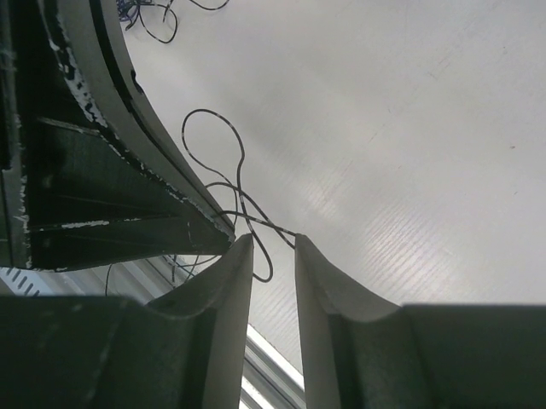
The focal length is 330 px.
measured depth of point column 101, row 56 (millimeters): 86
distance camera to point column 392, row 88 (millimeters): 279
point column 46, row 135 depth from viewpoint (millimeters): 92
